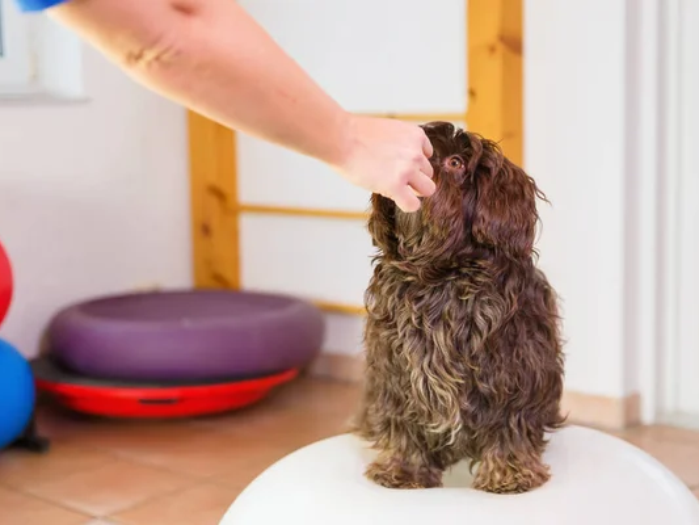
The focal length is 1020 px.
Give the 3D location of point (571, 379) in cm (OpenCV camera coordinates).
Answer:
(60, 32, 279)

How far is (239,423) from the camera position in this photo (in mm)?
2919

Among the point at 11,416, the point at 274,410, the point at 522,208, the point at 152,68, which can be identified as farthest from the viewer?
the point at 274,410

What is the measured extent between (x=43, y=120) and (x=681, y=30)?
6.06 feet

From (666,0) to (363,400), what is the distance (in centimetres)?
151

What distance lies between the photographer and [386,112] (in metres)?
3.06

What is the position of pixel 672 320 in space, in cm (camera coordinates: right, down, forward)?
(87, 16, 277)

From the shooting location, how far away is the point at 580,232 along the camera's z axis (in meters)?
2.72

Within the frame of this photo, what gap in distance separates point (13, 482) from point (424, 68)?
5.17 feet

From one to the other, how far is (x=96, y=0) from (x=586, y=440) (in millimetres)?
1202

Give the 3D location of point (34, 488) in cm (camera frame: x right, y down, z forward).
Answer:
(-74, 53, 241)

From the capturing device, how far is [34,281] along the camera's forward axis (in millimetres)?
3111

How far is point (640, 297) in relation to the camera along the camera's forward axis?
274 cm

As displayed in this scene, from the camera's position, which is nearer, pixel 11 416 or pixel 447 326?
pixel 447 326

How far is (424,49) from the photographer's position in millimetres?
2961

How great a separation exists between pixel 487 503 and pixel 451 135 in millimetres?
534

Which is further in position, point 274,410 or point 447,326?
point 274,410

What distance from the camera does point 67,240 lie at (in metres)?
3.18

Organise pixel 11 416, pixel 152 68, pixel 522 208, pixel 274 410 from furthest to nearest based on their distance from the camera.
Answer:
pixel 274 410 → pixel 11 416 → pixel 522 208 → pixel 152 68

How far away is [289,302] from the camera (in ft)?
10.4

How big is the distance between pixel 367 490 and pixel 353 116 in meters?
0.65

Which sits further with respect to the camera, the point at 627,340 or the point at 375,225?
the point at 627,340

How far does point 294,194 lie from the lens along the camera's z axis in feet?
10.9
